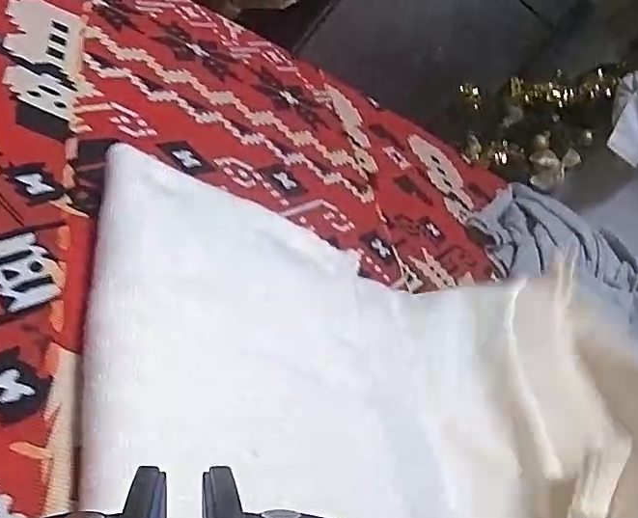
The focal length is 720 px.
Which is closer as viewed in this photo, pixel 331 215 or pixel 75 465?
pixel 75 465

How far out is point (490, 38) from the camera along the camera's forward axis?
5.582ft

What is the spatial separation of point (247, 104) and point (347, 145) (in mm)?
98

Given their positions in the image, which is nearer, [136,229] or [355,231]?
[136,229]

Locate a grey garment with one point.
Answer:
(569,242)

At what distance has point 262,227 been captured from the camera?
32.0cm

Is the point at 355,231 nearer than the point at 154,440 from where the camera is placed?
No

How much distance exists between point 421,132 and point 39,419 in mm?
547

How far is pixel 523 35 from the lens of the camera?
1.705 meters

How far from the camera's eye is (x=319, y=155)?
0.501 metres

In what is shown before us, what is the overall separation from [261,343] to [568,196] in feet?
4.952

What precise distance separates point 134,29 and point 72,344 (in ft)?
0.935

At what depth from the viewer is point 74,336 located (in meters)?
0.248

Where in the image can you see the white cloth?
[291,379]

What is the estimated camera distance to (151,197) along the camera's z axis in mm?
287

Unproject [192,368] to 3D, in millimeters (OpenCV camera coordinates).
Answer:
(-42, 37, 236)

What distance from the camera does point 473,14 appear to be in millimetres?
1660

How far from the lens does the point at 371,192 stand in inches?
20.12

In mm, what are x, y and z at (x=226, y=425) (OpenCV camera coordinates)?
(-29, 54, 226)
